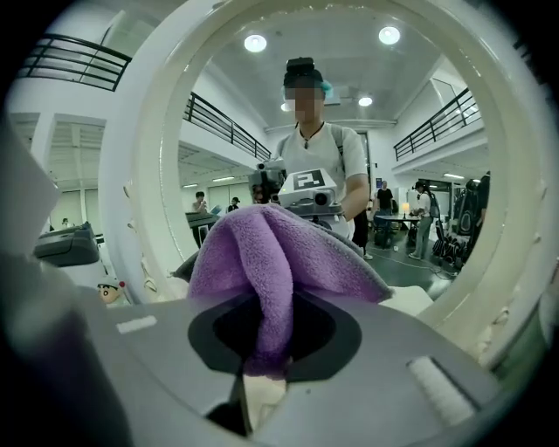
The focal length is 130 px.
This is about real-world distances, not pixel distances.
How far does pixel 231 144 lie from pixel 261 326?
431.5 cm

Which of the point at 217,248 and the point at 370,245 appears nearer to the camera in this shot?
the point at 217,248

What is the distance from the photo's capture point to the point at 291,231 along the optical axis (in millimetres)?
98

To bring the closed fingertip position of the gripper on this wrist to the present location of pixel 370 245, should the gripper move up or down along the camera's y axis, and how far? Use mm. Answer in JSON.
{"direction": "down", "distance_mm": 639}

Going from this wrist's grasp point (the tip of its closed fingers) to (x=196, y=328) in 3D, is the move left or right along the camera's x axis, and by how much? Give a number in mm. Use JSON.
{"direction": "left", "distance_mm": 29}

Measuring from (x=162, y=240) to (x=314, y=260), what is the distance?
185 millimetres

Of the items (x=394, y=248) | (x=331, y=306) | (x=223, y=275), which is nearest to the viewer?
(x=331, y=306)

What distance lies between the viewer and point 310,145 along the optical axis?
52.2cm

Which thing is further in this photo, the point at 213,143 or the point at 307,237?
the point at 213,143

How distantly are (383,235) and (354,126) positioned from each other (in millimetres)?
4955

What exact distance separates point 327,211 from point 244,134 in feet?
16.620

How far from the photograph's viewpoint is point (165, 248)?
0.456ft

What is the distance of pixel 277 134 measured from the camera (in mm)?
5520

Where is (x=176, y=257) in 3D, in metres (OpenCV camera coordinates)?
(-0.136, 0.051, 0.146)

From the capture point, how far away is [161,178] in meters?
0.146

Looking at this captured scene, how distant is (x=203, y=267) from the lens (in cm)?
9.0

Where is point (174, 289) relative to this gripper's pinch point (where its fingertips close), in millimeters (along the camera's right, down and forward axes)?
(-130, 38, 27)

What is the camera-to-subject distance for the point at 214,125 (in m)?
2.850

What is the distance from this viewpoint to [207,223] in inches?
29.70

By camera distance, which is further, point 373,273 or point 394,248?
point 394,248

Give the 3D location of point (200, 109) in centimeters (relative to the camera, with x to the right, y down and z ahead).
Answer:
(-186.8, -260.6, 229.9)

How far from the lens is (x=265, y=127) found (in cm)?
530.9

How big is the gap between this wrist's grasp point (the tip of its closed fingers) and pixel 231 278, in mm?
33

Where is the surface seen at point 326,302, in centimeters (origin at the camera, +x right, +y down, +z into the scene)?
(2.9, 5.2, 7.2)

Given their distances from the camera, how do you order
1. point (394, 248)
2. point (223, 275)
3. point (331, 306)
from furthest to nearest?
point (394, 248) > point (223, 275) > point (331, 306)

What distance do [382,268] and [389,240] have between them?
141.9cm

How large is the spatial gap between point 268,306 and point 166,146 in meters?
0.245
